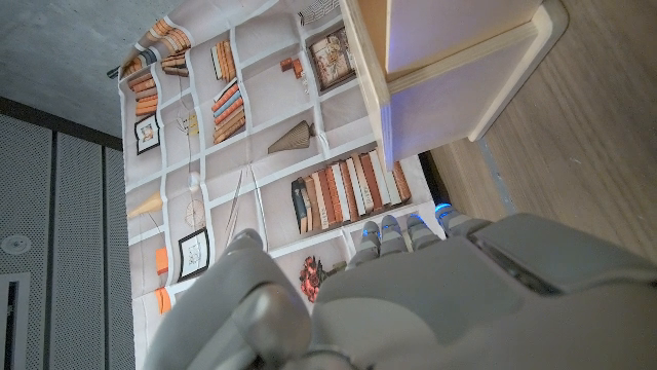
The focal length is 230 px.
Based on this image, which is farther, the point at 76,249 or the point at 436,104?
the point at 76,249

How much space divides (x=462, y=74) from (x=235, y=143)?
0.595 m

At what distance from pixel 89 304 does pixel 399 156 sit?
151.6 cm

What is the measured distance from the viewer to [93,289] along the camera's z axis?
42.59 inches

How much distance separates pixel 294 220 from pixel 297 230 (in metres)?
0.024

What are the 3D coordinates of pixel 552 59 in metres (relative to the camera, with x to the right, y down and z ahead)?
(0.141, -0.079, 0.143)

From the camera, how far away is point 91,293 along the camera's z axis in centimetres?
107.1

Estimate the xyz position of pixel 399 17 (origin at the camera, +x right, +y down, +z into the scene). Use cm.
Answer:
(3.6, -8.4, 11.6)

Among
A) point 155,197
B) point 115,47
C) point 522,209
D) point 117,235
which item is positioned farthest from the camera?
point 117,235

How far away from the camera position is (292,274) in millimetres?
516

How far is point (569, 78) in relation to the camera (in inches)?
5.38

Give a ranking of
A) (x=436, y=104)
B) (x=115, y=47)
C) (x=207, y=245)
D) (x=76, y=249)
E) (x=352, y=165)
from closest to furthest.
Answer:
(x=436, y=104), (x=352, y=165), (x=207, y=245), (x=115, y=47), (x=76, y=249)

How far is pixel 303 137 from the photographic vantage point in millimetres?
565

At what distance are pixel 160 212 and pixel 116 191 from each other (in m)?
0.977

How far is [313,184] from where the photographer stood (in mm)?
536

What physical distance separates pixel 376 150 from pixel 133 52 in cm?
88.1

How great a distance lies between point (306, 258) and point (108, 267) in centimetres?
126.9

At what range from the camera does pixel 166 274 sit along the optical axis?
2.012 ft

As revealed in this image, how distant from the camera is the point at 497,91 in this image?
0.187m

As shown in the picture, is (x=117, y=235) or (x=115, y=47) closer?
(x=115, y=47)

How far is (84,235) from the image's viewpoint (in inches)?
44.00

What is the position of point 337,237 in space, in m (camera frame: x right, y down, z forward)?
(0.017, 0.083, 0.494)

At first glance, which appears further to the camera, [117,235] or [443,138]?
[117,235]
